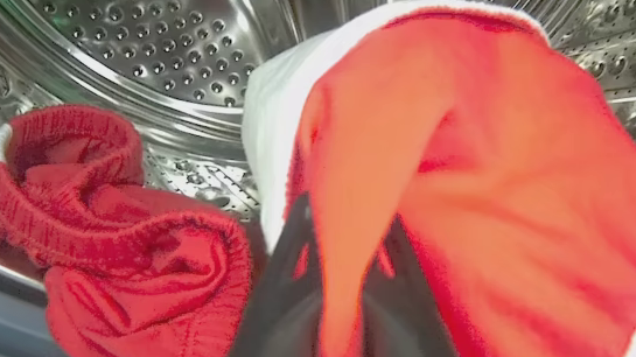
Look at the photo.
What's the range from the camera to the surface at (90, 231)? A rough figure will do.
8 inches
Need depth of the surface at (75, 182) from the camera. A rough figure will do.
8 inches
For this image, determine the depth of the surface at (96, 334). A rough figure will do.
7 inches
